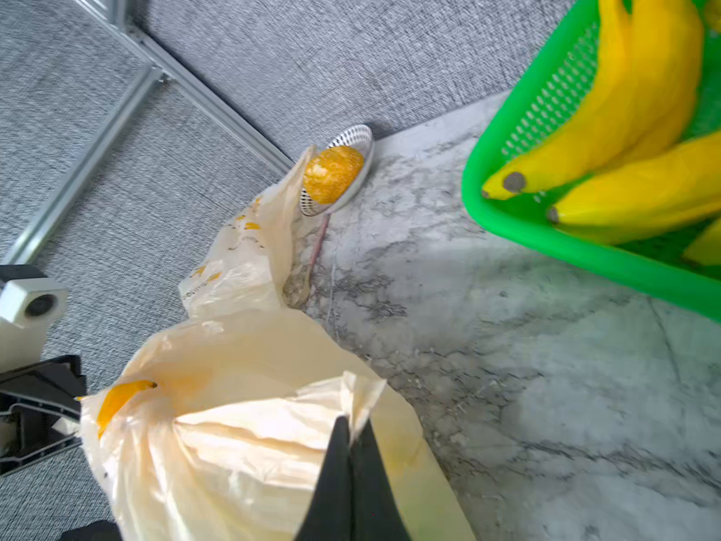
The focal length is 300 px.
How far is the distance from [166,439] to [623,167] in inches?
11.50

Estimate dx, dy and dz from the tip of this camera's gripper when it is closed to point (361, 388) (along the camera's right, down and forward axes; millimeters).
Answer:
(2, -13, 2)

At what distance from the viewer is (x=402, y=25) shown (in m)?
0.44

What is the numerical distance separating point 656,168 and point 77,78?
94.2cm

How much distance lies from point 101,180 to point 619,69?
88.0 cm

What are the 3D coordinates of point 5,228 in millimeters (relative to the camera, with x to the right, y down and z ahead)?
(-679, -74, 557)

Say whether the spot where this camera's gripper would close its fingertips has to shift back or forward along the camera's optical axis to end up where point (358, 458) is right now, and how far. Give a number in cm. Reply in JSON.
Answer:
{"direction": "back", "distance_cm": 2.1}

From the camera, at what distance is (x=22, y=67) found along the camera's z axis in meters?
0.56

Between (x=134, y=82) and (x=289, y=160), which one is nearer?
(x=134, y=82)

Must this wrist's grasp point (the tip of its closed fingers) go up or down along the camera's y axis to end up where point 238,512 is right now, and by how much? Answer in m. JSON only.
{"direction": "down", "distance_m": 0.038}

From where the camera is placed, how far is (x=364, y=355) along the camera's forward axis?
1.281 ft

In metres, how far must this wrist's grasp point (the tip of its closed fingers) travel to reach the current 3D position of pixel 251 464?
0.05

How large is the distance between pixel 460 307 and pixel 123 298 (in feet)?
2.46

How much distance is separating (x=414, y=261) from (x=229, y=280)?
330 millimetres

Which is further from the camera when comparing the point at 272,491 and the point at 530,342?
the point at 530,342

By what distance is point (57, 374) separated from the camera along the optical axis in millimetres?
260

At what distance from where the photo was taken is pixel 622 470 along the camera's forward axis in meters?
0.20

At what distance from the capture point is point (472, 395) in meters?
0.28

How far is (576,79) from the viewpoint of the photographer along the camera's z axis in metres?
0.27

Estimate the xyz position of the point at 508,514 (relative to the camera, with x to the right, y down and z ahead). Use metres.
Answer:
(0.108, 0.166, 0.228)

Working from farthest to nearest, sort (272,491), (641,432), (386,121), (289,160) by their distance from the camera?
1. (289,160)
2. (386,121)
3. (641,432)
4. (272,491)

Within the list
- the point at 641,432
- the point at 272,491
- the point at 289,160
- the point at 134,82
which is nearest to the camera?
the point at 272,491

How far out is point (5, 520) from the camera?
22.77 inches

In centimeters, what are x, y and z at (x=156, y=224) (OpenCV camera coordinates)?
(-50.0, -10.5, 72.5)

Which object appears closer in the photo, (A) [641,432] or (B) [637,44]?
(A) [641,432]

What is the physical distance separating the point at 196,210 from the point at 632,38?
845 mm

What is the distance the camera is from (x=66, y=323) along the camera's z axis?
0.62 m
